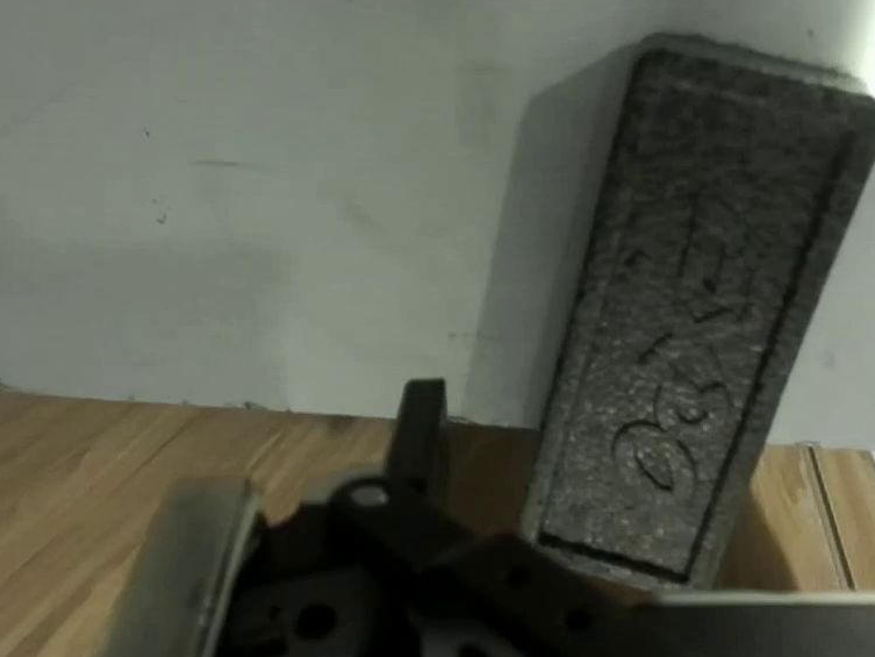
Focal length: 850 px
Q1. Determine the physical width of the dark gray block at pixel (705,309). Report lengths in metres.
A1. 0.049 m

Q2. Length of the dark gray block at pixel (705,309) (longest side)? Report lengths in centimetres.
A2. 12.4 cm

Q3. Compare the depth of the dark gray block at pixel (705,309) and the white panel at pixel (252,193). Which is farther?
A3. the white panel

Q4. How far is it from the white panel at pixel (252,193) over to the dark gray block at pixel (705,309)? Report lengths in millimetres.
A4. 120 mm

